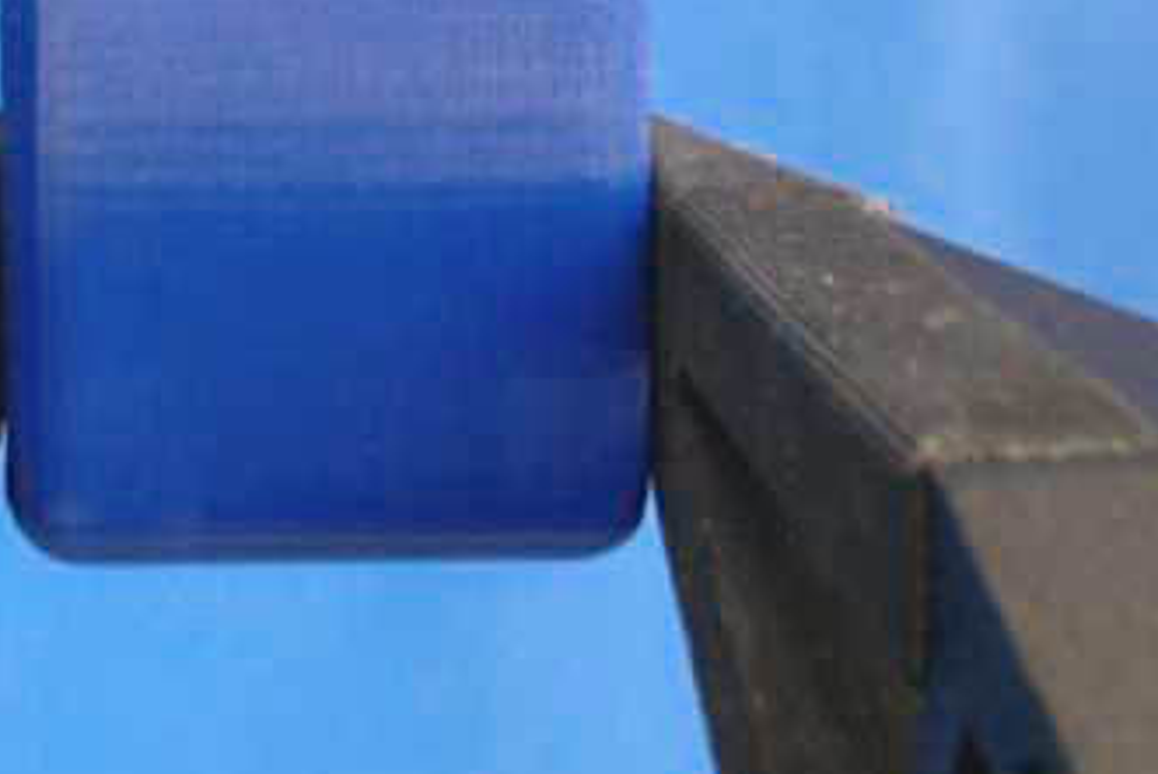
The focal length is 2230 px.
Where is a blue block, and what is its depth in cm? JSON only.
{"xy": [323, 169], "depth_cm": 13.9}
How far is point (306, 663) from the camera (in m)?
0.30
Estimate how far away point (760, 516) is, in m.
0.13
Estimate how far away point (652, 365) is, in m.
0.14
